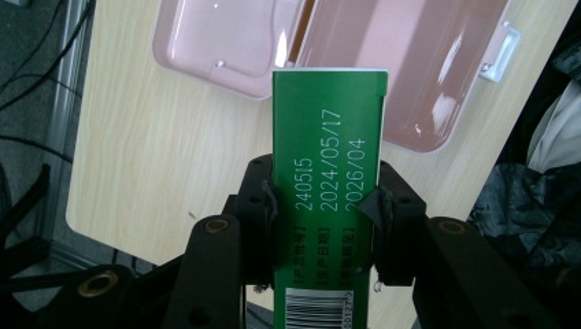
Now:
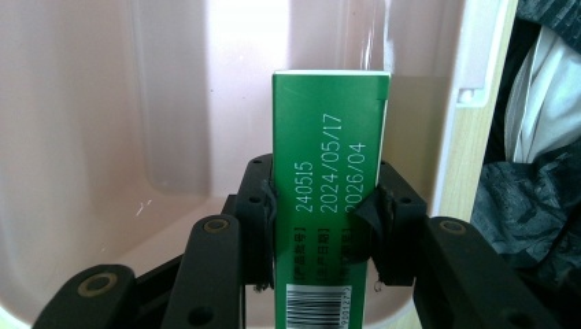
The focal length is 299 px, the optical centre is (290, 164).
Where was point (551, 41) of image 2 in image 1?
[576, 92]
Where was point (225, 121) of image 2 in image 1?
hidden
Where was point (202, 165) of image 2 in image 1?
hidden
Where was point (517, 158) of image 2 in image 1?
[533, 161]
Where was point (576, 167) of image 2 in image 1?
[570, 176]
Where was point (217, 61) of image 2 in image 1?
[368, 44]
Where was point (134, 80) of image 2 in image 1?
[323, 42]
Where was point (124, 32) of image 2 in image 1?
[328, 17]
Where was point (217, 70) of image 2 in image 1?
[366, 48]
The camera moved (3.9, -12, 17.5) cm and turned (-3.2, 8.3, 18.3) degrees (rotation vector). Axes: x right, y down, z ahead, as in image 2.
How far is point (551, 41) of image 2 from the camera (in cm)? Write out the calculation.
Same point in image 1: (576, 92)
Lens distortion: small
Corrected for the turn = (576, 92) rotated by (3.2, -8.3, -18.3) degrees = (474, 10)
Disparity in x = 474 − 551 = -77 px
Pixels from centre = 474 − 290 = 184 px
Depth = (focal length × move right − pixels from centre × move ahead) / disparity = (299 × 3.9 − 184 × 17.5) / (-77) = (1166.1 − 3220) / (-77) = -2053.9 / (-77) = 26.7 cm
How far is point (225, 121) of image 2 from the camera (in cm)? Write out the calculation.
Same point in image 1: hidden, so can't triangulate
Estimated depth ≈ 21.5 cm
